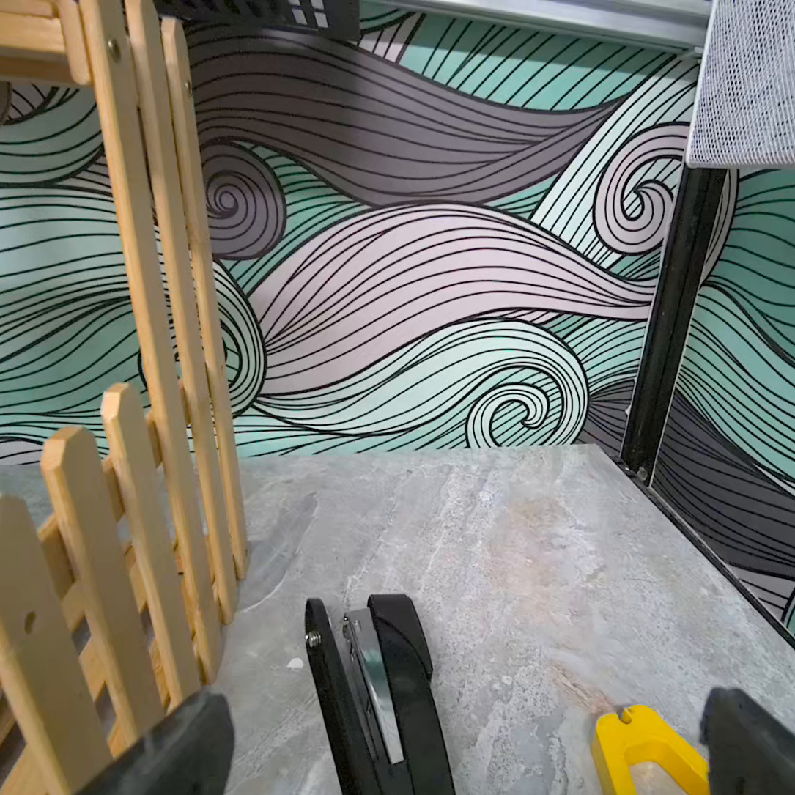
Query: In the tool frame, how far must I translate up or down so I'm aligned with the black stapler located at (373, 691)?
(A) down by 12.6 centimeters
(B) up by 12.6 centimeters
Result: (A)
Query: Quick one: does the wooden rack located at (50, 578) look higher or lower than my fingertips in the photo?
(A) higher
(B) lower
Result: (A)
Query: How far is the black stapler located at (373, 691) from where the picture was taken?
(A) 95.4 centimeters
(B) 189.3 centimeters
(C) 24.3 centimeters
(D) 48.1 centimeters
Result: (C)
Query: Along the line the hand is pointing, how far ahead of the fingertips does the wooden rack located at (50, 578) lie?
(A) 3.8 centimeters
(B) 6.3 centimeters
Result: (A)
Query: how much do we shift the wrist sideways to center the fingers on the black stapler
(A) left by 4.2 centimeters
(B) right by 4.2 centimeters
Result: (A)
